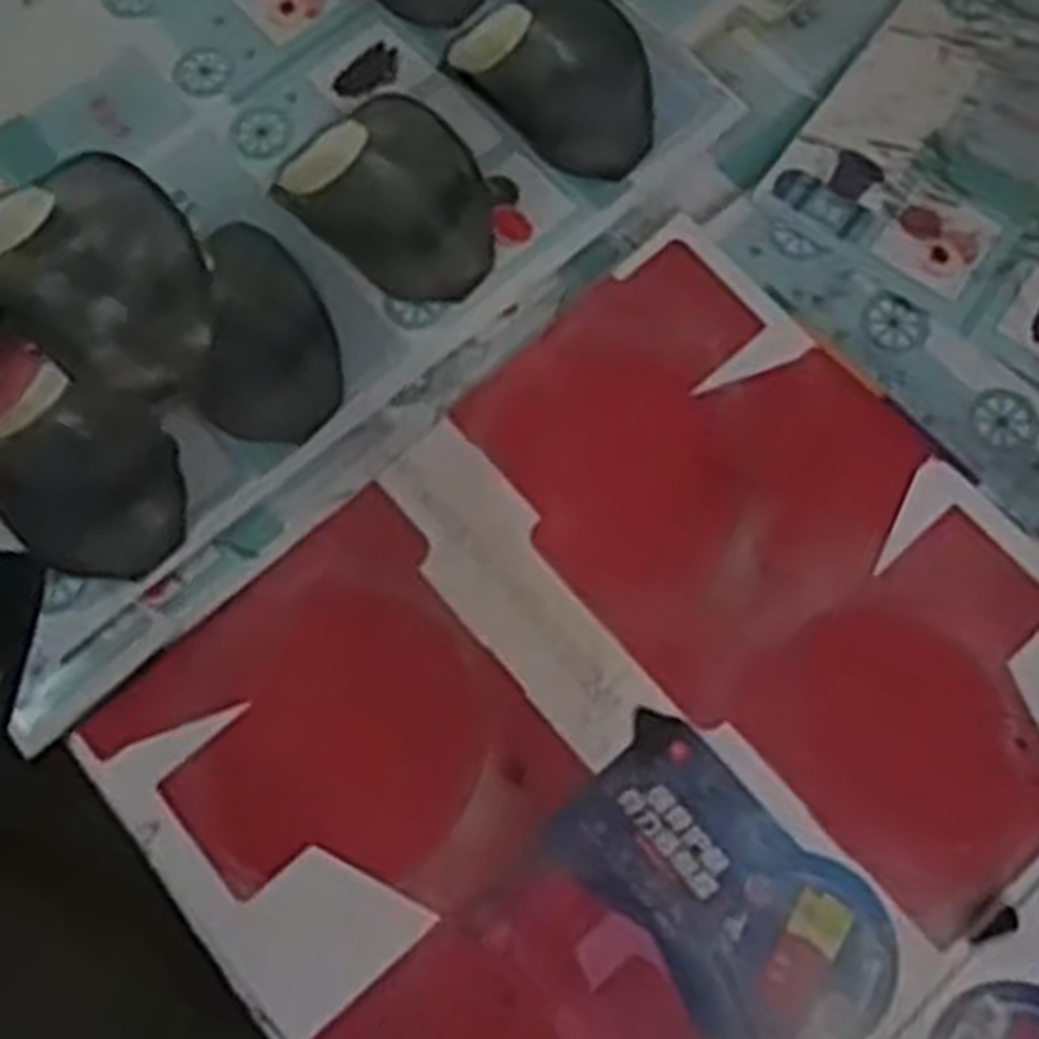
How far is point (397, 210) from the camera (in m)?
0.86
